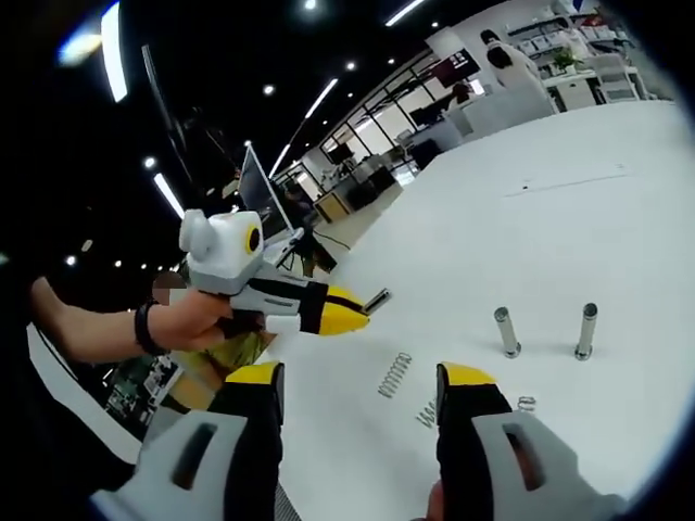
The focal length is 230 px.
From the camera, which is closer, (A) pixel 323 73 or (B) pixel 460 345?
(B) pixel 460 345

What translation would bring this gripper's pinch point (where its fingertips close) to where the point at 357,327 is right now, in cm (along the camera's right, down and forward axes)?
(-0.4, -0.3, 9.0)

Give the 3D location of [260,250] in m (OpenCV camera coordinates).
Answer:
(-0.100, -0.016, 0.222)

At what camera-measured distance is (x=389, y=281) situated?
0.404 metres

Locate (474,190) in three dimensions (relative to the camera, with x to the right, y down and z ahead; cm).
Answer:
(26.6, -17.3, 45.8)

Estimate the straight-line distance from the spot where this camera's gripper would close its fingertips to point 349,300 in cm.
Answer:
10.9

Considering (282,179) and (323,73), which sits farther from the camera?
(282,179)

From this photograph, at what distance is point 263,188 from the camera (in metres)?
0.498

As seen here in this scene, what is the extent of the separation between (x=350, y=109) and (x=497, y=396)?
6.472 meters

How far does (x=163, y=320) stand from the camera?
0.169 meters

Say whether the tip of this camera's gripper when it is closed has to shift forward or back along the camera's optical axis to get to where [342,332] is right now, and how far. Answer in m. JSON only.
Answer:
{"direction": "forward", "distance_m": 0.086}

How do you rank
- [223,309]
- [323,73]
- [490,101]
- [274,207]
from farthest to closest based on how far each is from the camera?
[323,73] > [490,101] > [274,207] > [223,309]

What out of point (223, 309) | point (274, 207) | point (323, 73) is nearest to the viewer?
point (223, 309)

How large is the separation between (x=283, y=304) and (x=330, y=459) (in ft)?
0.581

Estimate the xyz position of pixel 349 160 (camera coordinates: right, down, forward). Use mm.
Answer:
(-192, -2468, 4954)

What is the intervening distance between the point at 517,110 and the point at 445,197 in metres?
0.748

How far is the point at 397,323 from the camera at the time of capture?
0.302 m

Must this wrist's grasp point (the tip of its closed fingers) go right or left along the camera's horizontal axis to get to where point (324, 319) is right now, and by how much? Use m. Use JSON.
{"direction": "left", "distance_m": 0.034}

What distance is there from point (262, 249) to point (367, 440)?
8.90 inches

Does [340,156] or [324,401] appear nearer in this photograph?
[324,401]

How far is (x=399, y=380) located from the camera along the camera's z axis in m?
0.224

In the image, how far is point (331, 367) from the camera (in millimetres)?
313

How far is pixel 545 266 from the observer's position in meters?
0.196

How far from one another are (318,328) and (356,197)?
5.008 meters

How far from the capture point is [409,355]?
0.243 meters

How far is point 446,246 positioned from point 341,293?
0.718 ft

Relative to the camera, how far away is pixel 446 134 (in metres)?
3.562
